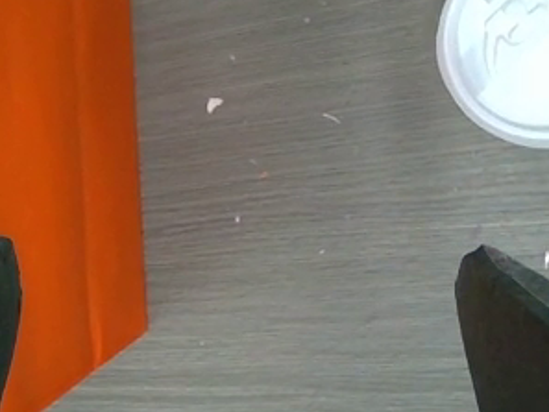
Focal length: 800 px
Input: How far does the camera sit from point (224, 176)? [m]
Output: 0.434m
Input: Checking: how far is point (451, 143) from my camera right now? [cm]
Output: 38.9cm
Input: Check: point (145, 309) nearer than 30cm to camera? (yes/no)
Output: no
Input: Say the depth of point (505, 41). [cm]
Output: 34.9cm
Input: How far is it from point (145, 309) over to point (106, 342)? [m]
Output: 0.045m
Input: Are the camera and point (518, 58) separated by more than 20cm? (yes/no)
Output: yes
